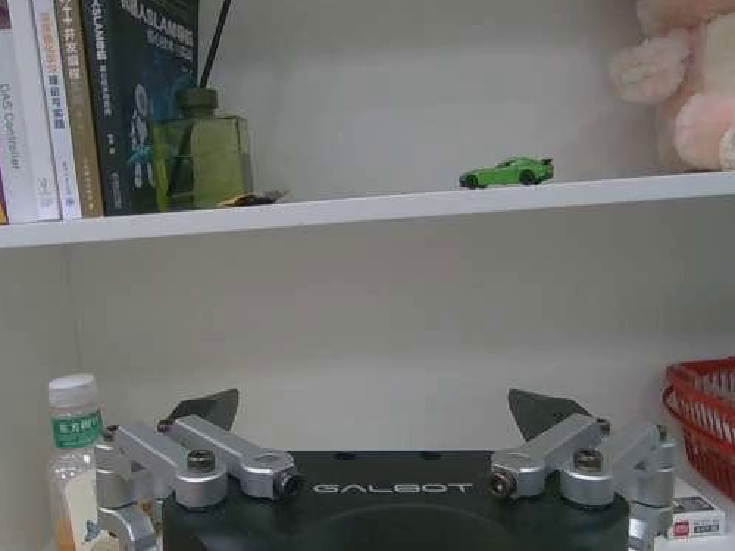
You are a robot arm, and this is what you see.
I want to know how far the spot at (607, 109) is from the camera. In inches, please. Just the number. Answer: 26.9
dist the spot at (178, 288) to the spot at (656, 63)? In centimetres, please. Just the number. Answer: 56.8
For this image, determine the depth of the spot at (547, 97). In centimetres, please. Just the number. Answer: 67.9
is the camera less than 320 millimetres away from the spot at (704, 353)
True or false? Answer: False.
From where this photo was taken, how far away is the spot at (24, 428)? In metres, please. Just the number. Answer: 0.586
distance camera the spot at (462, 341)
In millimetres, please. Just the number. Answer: 720
